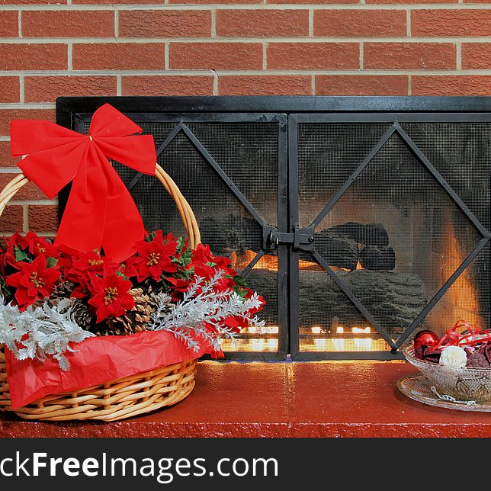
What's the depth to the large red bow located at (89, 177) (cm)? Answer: 182
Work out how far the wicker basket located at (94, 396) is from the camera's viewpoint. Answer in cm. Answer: 167
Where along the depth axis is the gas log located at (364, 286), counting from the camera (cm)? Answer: 210
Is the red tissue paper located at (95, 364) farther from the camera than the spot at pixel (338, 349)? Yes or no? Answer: No
